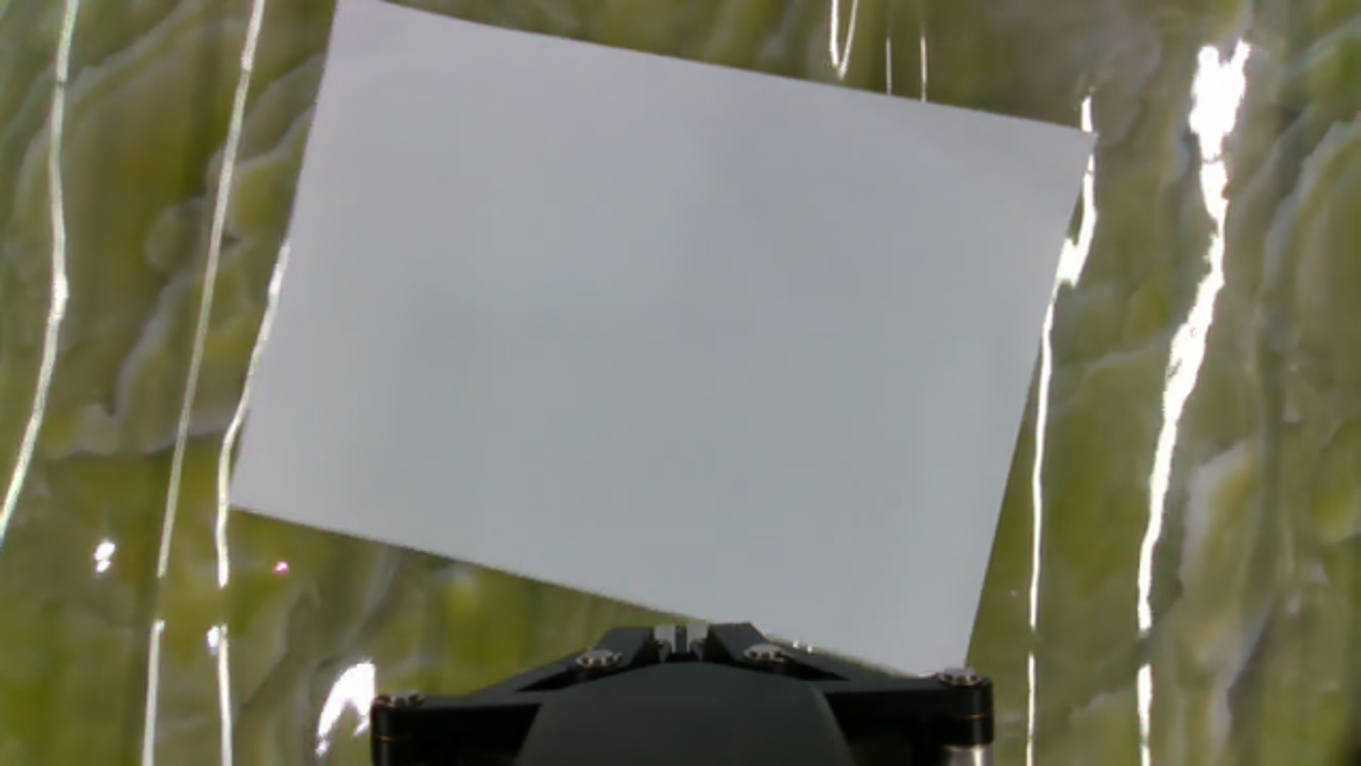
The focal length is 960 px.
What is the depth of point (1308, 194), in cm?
37.3
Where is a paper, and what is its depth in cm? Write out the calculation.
Location: (645, 375)
Edge pixels: (292, 243), (1020, 407)
Span in pixels = sqrt((1020 - 292)**2 + (407 - 243)**2) = 746 px
Actual span ~ 29.9 cm
Depth = focal length * actual span / span in pixels = 960 * 29.9 / 746 = 38.5 cm
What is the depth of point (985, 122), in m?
0.375
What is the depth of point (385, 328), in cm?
39.1
